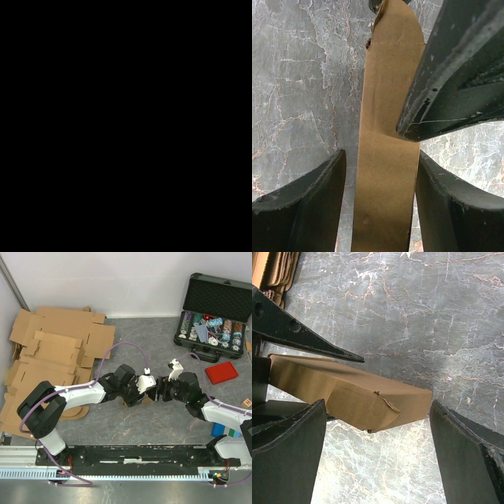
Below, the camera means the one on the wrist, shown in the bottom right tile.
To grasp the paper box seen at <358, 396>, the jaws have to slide left.
